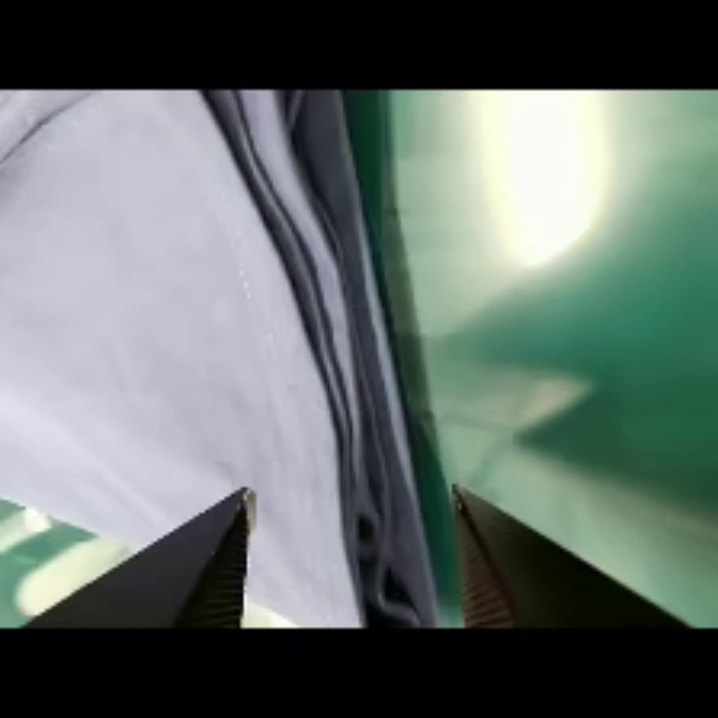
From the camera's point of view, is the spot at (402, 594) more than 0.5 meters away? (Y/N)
N

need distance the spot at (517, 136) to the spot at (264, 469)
About 0.141 meters apart.

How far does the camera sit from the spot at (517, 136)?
Depth: 0.160 meters.

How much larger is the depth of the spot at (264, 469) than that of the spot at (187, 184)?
Approximately 0.036 meters.

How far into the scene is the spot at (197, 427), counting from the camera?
I'd say 0.270 meters.

